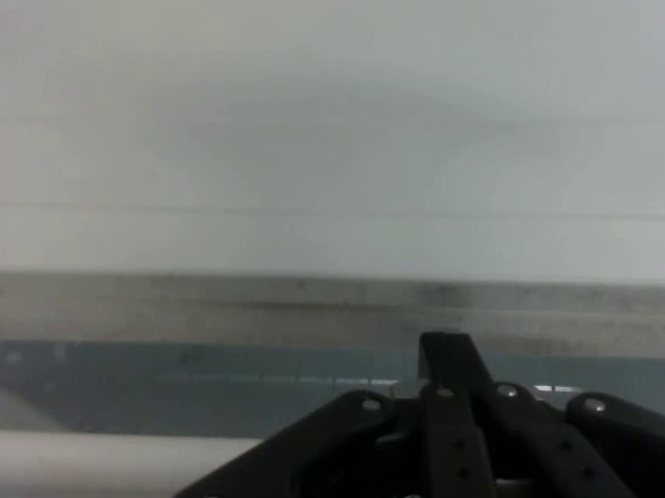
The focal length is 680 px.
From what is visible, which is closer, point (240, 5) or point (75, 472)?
point (75, 472)

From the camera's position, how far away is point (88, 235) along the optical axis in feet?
0.700

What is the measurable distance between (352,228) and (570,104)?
83 mm

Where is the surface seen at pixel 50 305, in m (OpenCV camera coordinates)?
(-0.090, 0.018, 0.220)

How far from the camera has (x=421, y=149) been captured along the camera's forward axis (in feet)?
0.719

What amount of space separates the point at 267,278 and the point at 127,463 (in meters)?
0.064

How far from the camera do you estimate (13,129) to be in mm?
234

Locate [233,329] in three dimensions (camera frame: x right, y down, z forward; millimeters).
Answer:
(-32, 26, 221)

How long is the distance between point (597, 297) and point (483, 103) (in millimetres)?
72

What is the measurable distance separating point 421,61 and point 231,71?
0.065 meters

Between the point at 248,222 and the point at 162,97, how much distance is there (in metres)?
0.059

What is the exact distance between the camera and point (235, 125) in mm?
228

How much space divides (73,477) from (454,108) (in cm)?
15.9

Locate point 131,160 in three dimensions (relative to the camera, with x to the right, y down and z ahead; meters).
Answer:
(-0.066, -0.029, 0.225)

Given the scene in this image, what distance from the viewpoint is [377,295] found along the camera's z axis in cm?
20.5

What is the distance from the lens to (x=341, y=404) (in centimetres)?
13.3

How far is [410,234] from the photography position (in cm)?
20.6

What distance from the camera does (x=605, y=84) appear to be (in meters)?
0.226

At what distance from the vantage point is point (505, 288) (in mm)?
199

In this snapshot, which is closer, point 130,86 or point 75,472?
point 75,472
